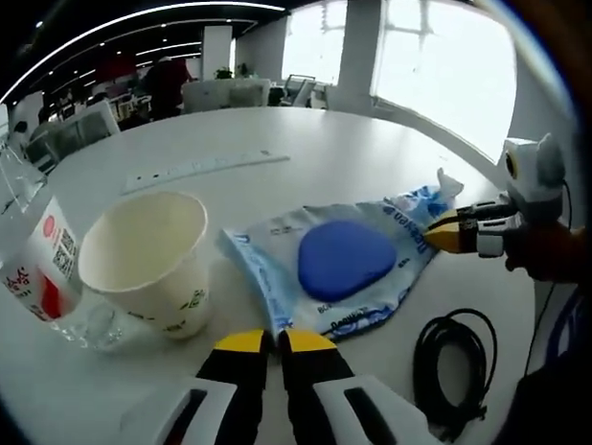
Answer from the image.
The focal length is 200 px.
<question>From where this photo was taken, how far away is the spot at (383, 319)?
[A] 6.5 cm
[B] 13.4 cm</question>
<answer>B</answer>
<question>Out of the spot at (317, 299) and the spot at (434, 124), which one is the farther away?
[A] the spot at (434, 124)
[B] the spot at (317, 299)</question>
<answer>A</answer>
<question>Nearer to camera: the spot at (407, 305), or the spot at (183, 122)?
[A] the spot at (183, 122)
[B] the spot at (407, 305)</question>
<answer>B</answer>
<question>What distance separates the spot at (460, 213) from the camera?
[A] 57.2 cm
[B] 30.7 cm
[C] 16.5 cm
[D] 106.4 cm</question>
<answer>C</answer>
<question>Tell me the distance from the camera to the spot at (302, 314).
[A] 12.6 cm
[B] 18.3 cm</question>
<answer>A</answer>
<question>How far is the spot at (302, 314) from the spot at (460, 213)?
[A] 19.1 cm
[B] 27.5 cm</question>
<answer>A</answer>
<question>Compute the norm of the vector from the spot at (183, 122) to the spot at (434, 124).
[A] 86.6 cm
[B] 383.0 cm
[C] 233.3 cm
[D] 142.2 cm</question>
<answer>C</answer>
